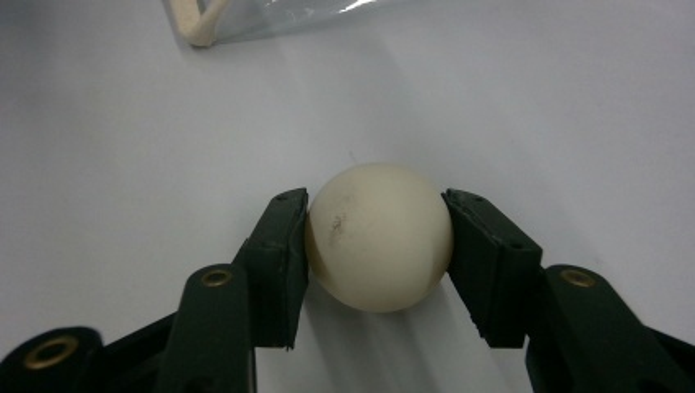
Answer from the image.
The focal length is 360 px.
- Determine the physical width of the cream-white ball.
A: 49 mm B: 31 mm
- B
